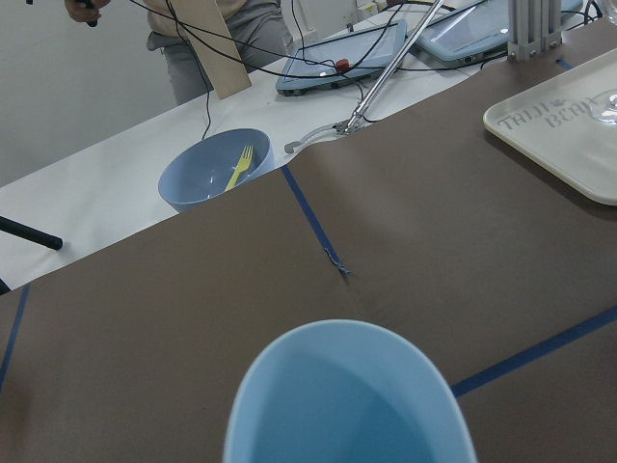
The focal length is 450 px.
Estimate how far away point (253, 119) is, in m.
1.005
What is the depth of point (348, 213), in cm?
51.9
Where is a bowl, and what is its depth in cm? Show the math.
Location: (196, 177)
Opposite edges: (159, 191), (269, 140)
Size in pixels = √((269 − 159)² + (191 − 140)²) = 121 px
Real size ≈ 19.5 cm
Distance = focal length × real size ÷ size in pixels = 450 × 19.5 ÷ 121 = 72.5 cm
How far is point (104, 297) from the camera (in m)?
0.552
